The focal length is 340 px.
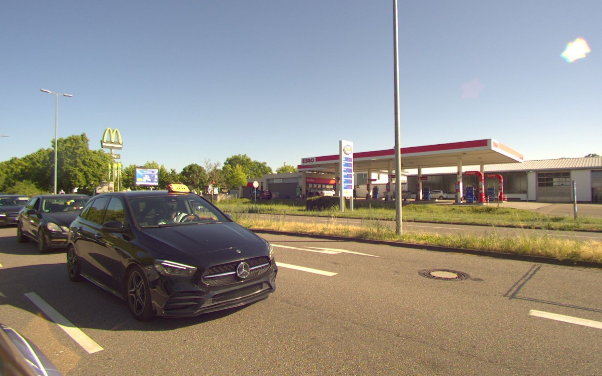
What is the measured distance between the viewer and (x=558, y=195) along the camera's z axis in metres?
46.1

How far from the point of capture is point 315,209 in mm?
32809

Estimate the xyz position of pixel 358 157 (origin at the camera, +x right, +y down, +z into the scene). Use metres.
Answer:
(6.75, -3.54, 39.90)

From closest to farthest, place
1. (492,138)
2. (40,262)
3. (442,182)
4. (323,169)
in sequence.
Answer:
(40,262) < (492,138) < (323,169) < (442,182)

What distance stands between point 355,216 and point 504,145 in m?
19.6

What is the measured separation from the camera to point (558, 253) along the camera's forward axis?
6.94 meters

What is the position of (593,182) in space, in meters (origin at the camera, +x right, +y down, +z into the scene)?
(37.79, -0.74, 43.68)

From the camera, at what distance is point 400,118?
9851 millimetres

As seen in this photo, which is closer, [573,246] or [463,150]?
[573,246]

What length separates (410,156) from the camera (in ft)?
117

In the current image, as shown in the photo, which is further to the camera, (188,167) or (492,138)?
(188,167)

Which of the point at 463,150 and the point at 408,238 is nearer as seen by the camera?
the point at 408,238

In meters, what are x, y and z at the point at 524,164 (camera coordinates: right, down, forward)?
(35.07, -3.51, 53.02)

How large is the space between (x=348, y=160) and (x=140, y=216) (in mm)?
27411

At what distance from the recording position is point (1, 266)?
7.23 metres

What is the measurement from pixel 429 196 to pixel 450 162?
559 cm

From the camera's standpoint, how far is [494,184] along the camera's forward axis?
41.2 metres

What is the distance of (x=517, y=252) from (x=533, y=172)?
49.4 m

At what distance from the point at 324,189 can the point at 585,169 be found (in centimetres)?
3656

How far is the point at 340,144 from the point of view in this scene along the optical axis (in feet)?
102

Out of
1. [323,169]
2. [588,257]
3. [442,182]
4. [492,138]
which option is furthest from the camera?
[442,182]

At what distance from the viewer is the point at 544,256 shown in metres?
6.87

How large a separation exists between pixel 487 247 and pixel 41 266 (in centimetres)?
973
